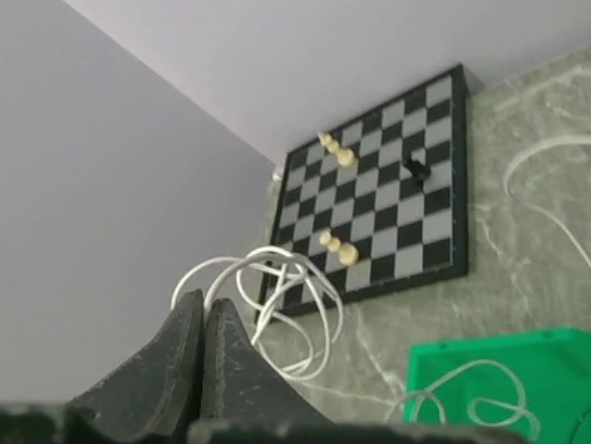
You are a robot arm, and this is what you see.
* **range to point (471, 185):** 0.705 metres
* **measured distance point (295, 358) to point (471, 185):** 0.303 metres
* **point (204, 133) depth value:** 0.925 metres
